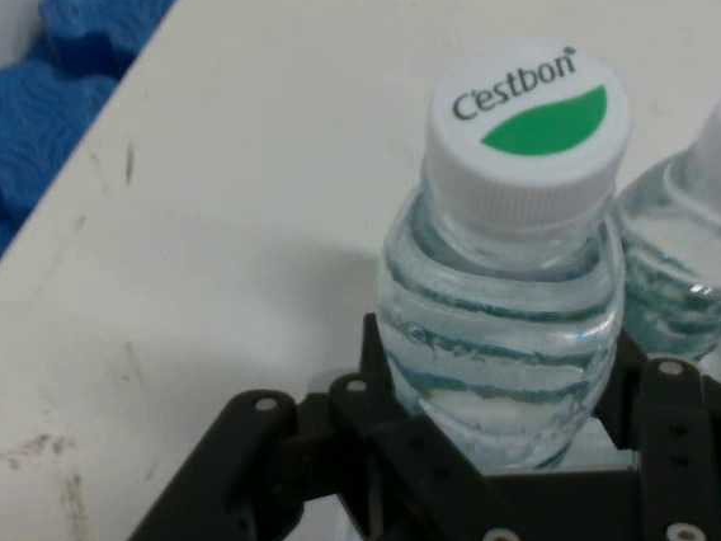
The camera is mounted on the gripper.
the spot at (14,46) depth estimate (metres) = 0.576
larger camera distance the spot at (187,424) or the spot at (60,113) = spot at (60,113)
which farther the spot at (347,330) vs the spot at (31,8) = spot at (31,8)
the spot at (677,518) depth estimate (metres) = 0.097
real distance the spot at (14,46) to the spot at (677,518) (metres) = 0.597
the spot at (700,57) distance to camera (metres) = 0.529
